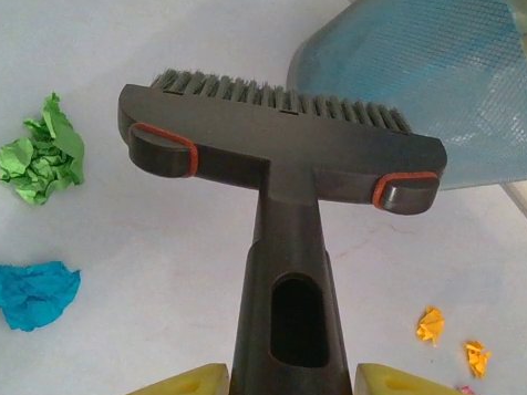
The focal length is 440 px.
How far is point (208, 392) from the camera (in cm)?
7.7
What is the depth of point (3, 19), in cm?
30.9
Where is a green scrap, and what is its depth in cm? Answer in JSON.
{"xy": [40, 164], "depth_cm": 29.5}
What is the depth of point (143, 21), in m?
0.377
